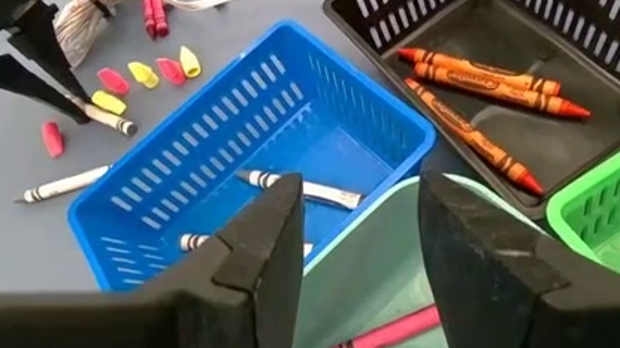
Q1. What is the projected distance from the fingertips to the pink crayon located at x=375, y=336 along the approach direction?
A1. 69 mm

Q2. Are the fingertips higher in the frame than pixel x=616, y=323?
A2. yep

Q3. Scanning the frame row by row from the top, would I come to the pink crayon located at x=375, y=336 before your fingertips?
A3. nope

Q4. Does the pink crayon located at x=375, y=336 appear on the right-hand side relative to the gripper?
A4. yep

